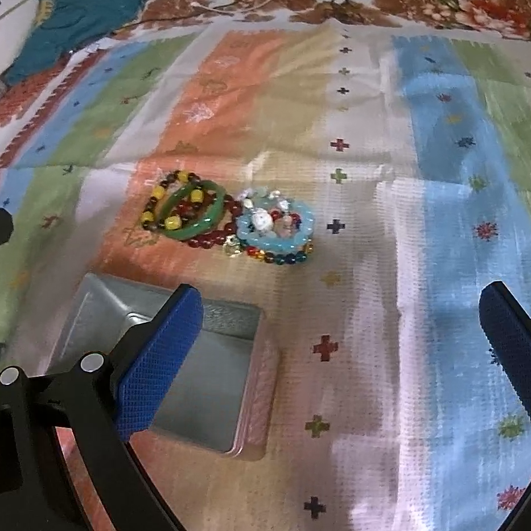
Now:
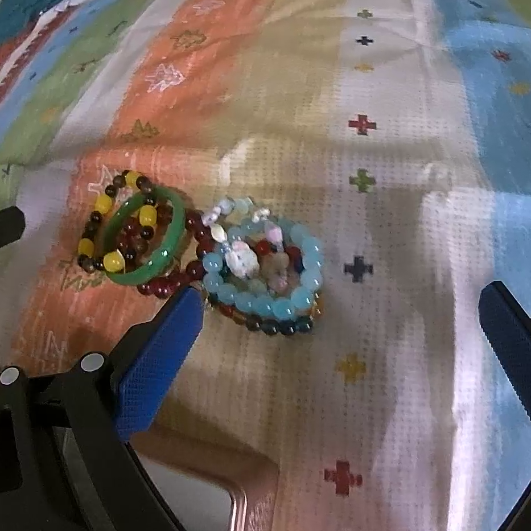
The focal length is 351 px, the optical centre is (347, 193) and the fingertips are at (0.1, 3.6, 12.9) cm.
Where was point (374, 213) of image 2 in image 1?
[345, 195]
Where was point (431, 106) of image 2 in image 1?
[386, 133]
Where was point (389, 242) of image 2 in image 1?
[355, 211]
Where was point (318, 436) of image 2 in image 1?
[309, 321]
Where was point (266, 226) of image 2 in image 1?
[278, 200]
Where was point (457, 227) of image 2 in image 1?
[399, 202]
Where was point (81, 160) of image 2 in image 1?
[139, 164]
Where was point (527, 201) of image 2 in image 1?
[448, 186]
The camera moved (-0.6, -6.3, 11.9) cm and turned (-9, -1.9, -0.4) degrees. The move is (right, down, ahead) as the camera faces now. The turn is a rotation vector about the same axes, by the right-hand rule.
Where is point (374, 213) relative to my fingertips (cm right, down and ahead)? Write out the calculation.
Same point in image 1: (345, 195)
Lens distortion: small
With the camera's turn undone = (345, 195) rotated by (9, 1.9, 0.4) degrees = (357, 139)
Shift in y = 139 - 213 = -74 px
Pixels from centre = 139 - 193 = -54 px
Depth = (focal length * move down - pixels from centre * move ahead) / shift = (351 * (-6.3) - (-54) * 11.9) / (-74) = (-2211.3 - (-642.6)) / (-74) = -1568.7 / (-74) = 21.2 cm
Right of the camera = (x - centre x) * depth / focal length = (374 - 347) * 21.2 / 351 = 1.6 cm
Down from the camera = (y - centre y) * depth / focal length = (213 - 193) * 21.2 / 351 = 1.2 cm
From the fingertips = (right, down, depth) - fingertips = (1.6, 1.2, 21.2) - (0.1, 3.6, 12.9) = (1.5, -2.4, 8.3) cm
Between the fingers? no
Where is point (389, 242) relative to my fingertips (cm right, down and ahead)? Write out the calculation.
Same point in image 1: (355, 211)
Lens distortion: small
With the camera's turn undone = (355, 211) rotated by (9, 1.9, 0.4) degrees = (367, 156)
Shift in y = 156 - 242 = -86 px
Pixels from centre = 156 - 193 = -37 px
Depth = (focal length * move down - pixels from centre * move ahead) / shift = (351 * (-6.3) - (-37) * 11.9) / (-86) = (-2211.3 - (-440.3)) / (-86) = -1771 / (-86) = 20.6 cm
Right of the camera = (x - centre x) * depth / focal length = (389 - 347) * 20.6 / 351 = 2.5 cm
Down from the camera = (y - centre y) * depth / focal length = (242 - 193) * 20.6 / 351 = 2.9 cm
From the fingertips = (right, down, depth) - fingertips = (2.5, 2.9, 20.6) - (0.1, 3.6, 12.9) = (2.4, -0.7, 7.7) cm
Between the fingers? no
